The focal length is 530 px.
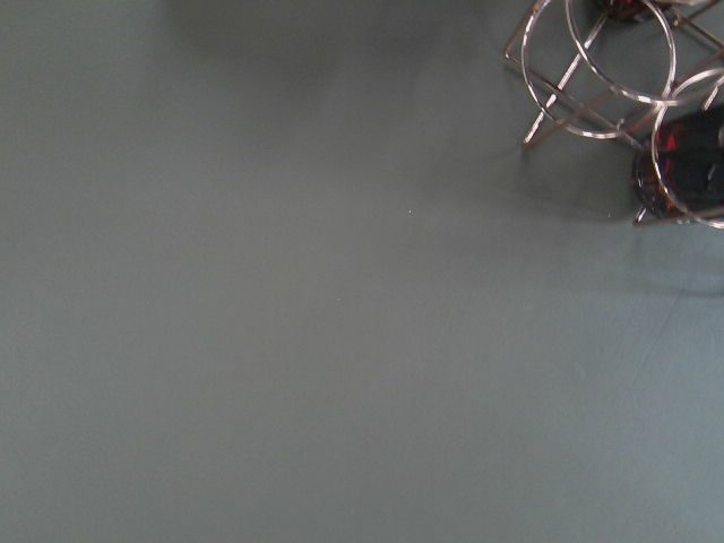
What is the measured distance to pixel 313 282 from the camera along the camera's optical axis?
0.348 metres

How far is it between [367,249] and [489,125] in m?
0.117

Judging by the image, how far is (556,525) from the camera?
0.353 meters

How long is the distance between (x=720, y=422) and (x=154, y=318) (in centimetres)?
38.7

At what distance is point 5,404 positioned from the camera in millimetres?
340

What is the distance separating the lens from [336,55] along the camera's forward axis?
34.9 cm

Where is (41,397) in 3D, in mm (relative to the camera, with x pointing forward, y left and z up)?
(341, 209, -80)

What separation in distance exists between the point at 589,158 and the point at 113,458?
37.3 cm

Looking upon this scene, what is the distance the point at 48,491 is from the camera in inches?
13.42

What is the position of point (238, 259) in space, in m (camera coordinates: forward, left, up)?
(0.346, 0.082, 0.010)

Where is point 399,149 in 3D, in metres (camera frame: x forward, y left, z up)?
(0.351, -0.025, 0.083)

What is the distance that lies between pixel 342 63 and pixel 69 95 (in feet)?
0.590

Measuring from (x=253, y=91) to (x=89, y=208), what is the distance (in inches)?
5.19

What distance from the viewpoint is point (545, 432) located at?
35.3 centimetres

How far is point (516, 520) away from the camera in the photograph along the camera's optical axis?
352 millimetres

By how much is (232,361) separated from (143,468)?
0.091 metres

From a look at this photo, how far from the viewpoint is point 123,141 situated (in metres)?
0.344

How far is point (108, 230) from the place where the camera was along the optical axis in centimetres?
34.3
